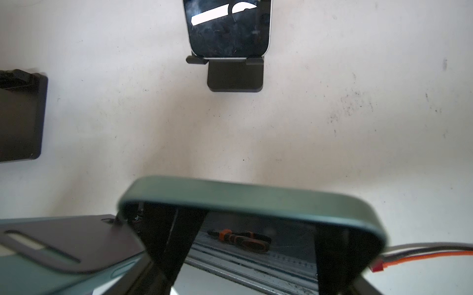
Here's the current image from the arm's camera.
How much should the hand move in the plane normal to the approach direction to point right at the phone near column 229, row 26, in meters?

Left by 0.011 m / up by 0.109 m.

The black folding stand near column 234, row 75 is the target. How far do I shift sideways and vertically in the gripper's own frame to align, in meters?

Left by 0.010 m / up by 0.066 m.

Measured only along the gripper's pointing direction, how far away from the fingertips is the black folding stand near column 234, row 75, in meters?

About 0.166 m.

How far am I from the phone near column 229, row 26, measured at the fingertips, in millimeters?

About 154 mm.

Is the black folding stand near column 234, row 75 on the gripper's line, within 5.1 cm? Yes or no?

No.

